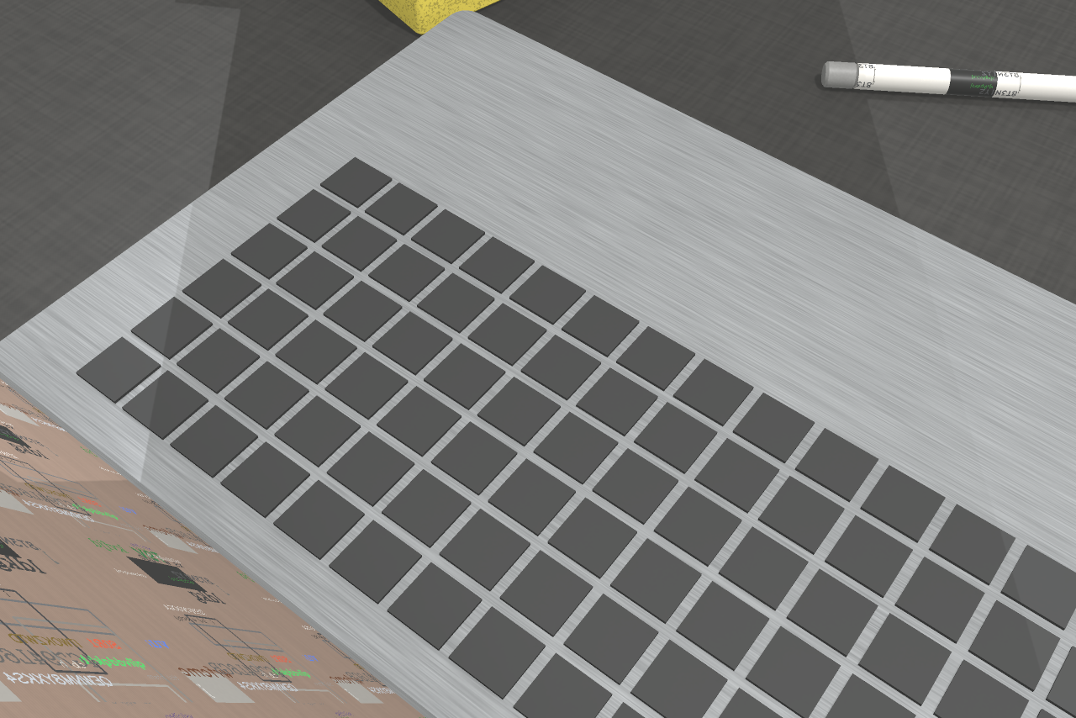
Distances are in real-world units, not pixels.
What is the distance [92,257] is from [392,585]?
0.517 ft

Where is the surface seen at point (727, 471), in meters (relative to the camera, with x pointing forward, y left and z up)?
(0.291, -0.049, -0.029)

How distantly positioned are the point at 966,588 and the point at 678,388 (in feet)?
0.289

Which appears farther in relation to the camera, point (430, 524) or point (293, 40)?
point (293, 40)

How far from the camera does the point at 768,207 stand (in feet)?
1.156

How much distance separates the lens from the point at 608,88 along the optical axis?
38.6cm

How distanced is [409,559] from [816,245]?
16.0 cm

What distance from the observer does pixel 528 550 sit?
277 millimetres

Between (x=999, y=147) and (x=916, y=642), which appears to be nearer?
(x=916, y=642)

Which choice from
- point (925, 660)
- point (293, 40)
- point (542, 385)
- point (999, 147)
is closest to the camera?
point (925, 660)

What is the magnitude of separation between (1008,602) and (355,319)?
0.612 ft

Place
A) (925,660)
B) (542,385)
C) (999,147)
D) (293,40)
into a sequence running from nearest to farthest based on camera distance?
(925,660) → (542,385) → (999,147) → (293,40)

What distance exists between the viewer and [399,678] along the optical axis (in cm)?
25.6

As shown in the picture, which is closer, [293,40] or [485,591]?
[485,591]

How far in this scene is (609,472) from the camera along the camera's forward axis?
29.0cm

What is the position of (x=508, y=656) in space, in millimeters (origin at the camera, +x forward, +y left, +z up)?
(259, 7, -69)

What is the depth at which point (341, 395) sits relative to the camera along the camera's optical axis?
30.3 centimetres

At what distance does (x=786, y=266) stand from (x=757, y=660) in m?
0.127

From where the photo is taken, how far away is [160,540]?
0.240 metres

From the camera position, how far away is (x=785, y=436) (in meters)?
0.298

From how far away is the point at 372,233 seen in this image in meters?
0.340

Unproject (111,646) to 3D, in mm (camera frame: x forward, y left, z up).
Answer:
(161, 61, -41)

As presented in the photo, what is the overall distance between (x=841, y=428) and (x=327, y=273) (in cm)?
15.3
